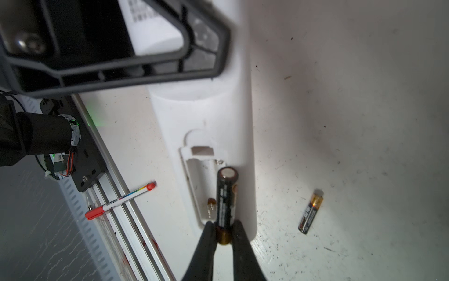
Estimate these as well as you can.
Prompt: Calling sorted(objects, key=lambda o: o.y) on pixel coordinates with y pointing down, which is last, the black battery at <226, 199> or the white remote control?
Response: The black battery.

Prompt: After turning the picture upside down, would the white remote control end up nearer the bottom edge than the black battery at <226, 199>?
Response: Yes.

